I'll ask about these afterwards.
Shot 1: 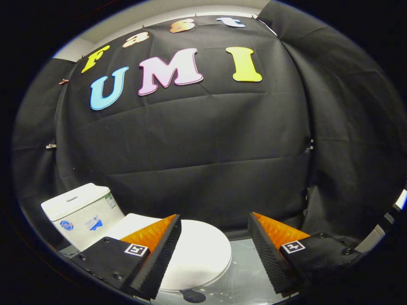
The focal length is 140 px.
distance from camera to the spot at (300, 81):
61 cm
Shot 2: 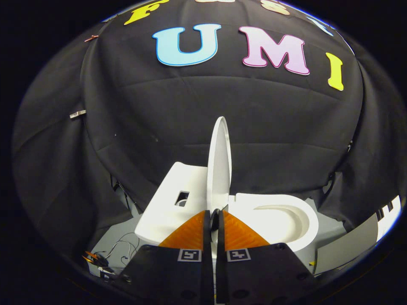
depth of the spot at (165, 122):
71 cm
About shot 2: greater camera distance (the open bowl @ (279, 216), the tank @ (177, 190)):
The open bowl
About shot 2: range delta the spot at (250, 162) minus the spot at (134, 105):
16 cm
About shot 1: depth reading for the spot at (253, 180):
70 cm
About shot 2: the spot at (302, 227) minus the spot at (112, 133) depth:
-31 cm
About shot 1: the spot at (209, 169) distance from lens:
71 cm
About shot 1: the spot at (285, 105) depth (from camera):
64 cm
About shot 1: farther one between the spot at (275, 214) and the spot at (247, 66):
The spot at (275, 214)
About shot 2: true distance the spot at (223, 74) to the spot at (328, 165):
105 cm
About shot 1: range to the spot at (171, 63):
64 cm
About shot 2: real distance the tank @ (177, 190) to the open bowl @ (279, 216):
56 cm
